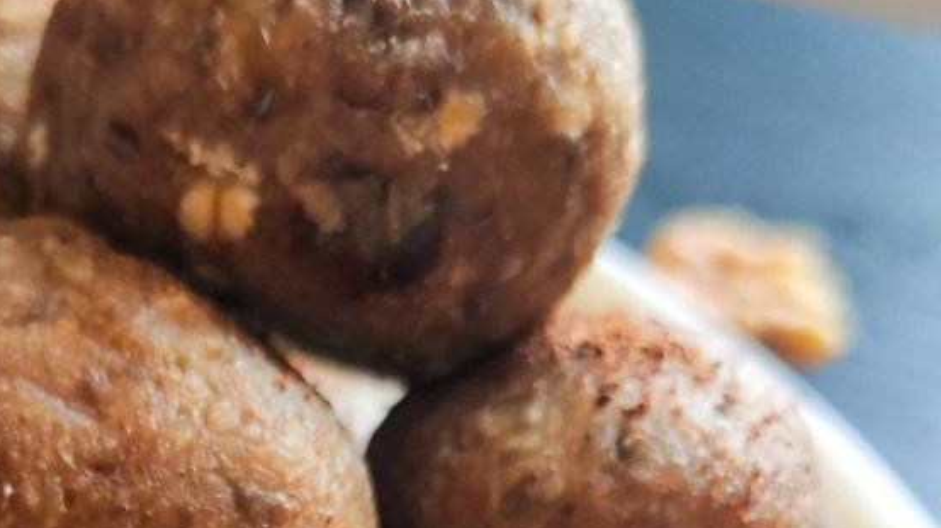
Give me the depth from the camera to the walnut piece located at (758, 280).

I'd say 28.0 centimetres.

